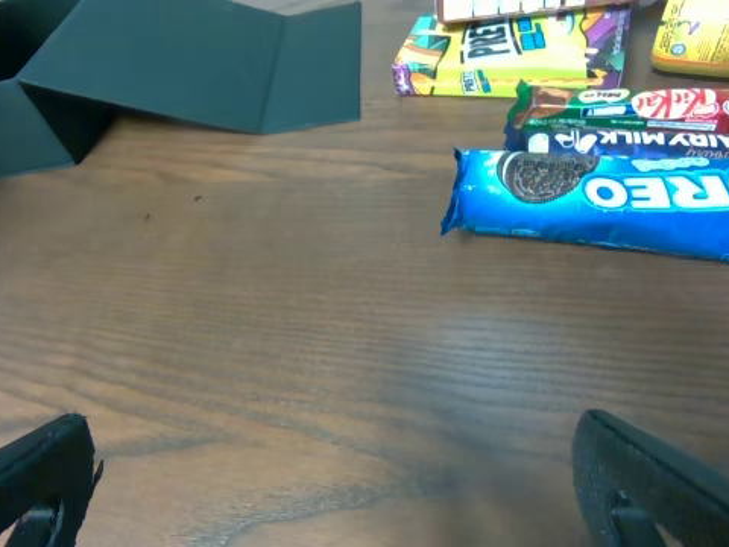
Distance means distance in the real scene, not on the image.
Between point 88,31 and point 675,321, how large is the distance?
46.0cm

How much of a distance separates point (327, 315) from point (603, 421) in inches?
7.20

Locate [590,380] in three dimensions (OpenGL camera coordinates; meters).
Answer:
(0.096, -0.046, -0.219)

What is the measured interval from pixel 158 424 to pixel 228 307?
0.237 ft

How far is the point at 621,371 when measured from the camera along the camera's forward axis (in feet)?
0.720

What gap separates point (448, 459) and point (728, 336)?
0.431 feet

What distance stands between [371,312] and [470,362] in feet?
0.184

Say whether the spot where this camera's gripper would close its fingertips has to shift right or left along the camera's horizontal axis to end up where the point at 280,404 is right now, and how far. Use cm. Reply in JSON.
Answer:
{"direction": "left", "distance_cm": 3.3}

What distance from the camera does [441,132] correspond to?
1.116 feet

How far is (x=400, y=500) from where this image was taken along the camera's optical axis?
20.0 cm

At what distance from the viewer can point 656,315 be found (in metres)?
0.233

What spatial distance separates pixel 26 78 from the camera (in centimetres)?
33.9

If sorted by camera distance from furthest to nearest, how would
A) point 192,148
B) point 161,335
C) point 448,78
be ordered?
1. point 192,148
2. point 448,78
3. point 161,335

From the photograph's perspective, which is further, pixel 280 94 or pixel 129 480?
pixel 280 94

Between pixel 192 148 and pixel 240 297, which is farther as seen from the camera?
pixel 192 148

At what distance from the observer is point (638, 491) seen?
0.261 ft

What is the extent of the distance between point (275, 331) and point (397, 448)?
8.9cm

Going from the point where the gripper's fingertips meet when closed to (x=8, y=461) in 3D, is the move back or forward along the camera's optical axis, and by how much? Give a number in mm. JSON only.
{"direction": "back", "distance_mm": 26}

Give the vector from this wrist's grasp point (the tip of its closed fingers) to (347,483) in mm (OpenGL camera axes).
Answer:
(0, -54, -113)

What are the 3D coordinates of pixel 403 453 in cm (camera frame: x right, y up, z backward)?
(1.6, -7.7, -21.2)

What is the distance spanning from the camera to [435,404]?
223 millimetres

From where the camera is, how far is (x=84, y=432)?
0.090 metres

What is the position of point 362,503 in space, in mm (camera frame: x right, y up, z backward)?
(-1, -94, -201)

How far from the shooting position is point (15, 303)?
1.004 ft

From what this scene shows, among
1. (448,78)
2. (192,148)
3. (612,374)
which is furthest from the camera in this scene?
(192,148)

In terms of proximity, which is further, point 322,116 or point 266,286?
point 322,116

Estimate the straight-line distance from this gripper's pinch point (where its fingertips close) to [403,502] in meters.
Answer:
0.122
